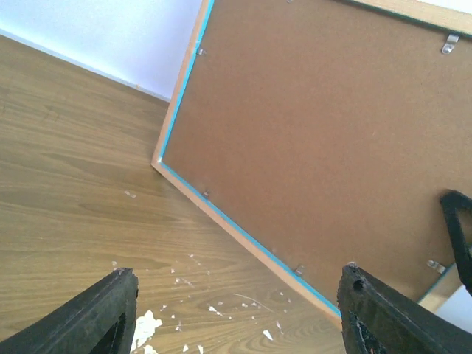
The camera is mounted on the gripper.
Query: Is it more than 10 centimetres in a straight line from the gripper's fingertips to the brown fibreboard backing seen at (321, 129)?
(a) Yes (b) No
Result: a
Query: Measured from the camera's view, what's the offset of the brown fibreboard backing seen at (321, 129) from the small metal clip seen at (453, 38) in left/right, up/down and forward/back?
(a) 10 centimetres to the right / 7 centimetres up / 8 centimetres forward (b) 10 centimetres to the right / 7 centimetres down / 8 centimetres forward (c) 10 centimetres to the left / 7 centimetres down / 8 centimetres forward (d) 10 centimetres to the left / 7 centimetres up / 8 centimetres forward
Result: c
